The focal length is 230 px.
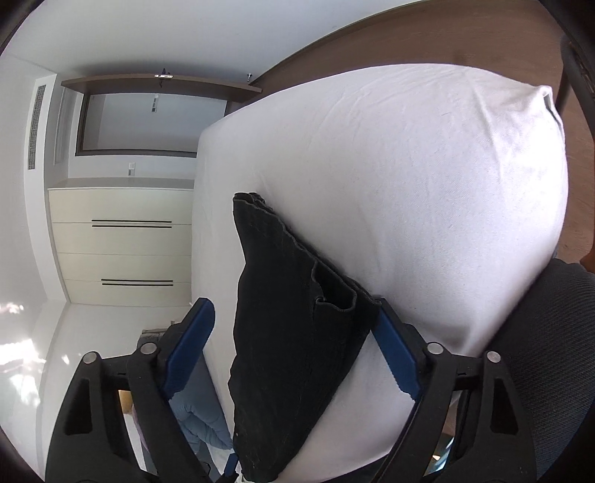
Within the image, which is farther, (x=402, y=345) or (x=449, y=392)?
(x=402, y=345)

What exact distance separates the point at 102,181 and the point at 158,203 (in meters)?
0.838

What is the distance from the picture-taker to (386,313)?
3.83 inches

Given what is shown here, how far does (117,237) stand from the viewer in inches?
80.40

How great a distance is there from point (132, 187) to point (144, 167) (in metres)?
0.385

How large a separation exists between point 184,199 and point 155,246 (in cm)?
65.6

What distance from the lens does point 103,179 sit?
1.883 meters

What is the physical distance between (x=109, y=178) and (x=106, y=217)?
0.469m

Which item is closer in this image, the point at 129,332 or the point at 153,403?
the point at 153,403

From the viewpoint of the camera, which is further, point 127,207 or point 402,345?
point 127,207

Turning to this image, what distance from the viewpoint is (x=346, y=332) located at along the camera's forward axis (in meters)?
0.114

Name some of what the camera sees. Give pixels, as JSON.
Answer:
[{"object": "white bed", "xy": [428, 185]}, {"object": "jeans", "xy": [294, 334]}]

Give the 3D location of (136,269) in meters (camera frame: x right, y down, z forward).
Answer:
(-1.893, 0.342, 2.252)

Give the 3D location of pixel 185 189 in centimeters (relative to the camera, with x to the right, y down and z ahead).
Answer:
(-116.1, -55.4, 220.4)

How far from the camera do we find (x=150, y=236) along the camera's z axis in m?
2.207

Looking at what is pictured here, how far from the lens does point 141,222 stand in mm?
2113

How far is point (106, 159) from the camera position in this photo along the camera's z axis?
78.35 inches

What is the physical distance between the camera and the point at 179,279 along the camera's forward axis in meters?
2.521
